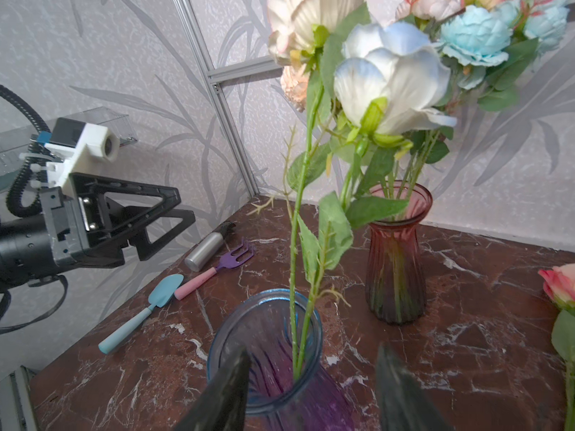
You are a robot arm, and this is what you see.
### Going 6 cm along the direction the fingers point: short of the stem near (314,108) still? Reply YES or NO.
YES

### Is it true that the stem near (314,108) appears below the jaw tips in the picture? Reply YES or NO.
NO

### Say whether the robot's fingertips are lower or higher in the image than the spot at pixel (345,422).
higher

